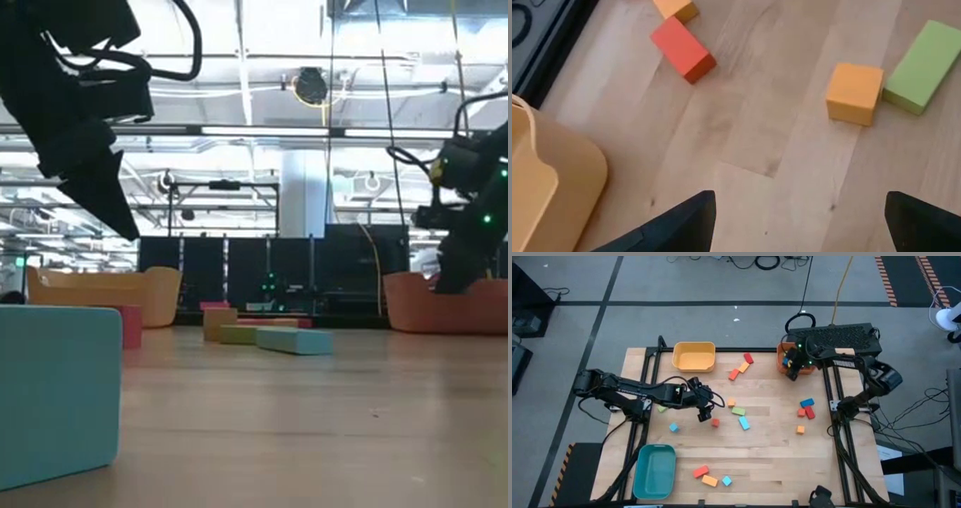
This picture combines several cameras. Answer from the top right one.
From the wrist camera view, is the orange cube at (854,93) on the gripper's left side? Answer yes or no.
no
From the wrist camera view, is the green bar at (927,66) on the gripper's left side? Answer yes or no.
no
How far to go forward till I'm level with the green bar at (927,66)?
4.1 in
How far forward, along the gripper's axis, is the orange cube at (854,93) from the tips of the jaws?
3.6 in
